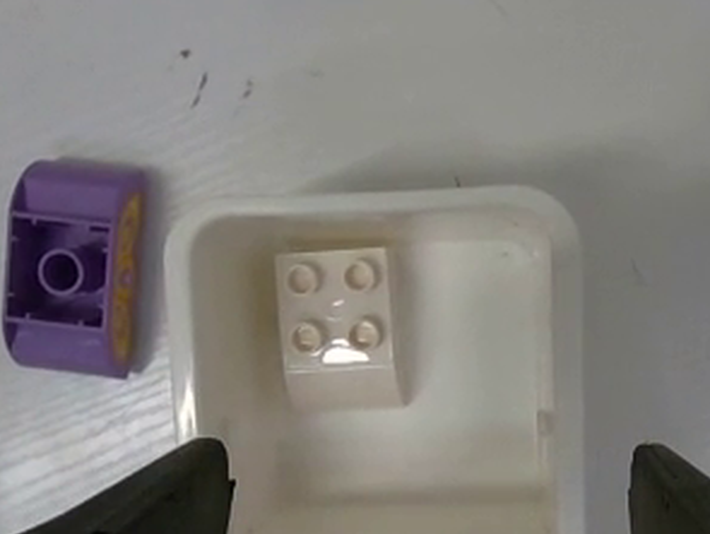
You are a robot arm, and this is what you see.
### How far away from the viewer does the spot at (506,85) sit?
10.9 inches.

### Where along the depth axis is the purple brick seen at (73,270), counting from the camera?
11.4 inches.

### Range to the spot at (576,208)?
10.8 inches.

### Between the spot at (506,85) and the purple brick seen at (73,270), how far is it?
5.4 inches.

